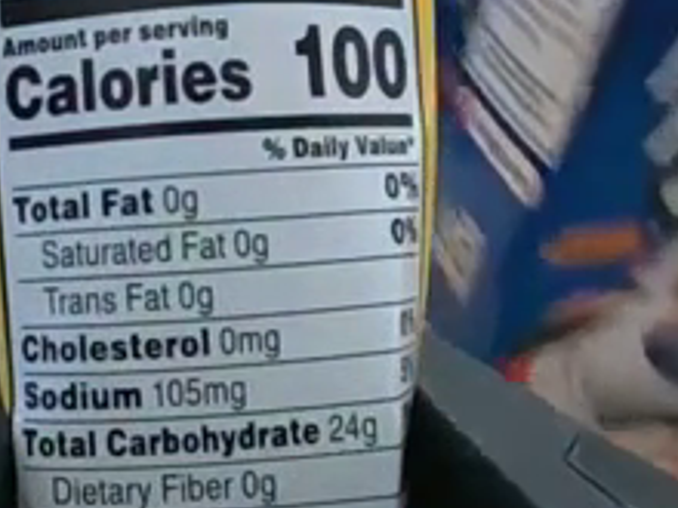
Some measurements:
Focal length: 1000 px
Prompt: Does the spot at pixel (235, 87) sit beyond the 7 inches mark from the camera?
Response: No.

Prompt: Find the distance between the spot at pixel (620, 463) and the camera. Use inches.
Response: Its depth is about 3.1 inches.

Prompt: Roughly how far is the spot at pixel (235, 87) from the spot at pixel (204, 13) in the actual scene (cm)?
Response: They're about 0.6 centimeters apart.

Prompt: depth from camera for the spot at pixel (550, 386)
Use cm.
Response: It's about 18.2 centimeters away.

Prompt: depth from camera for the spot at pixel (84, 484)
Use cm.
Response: Around 7.5 centimeters.

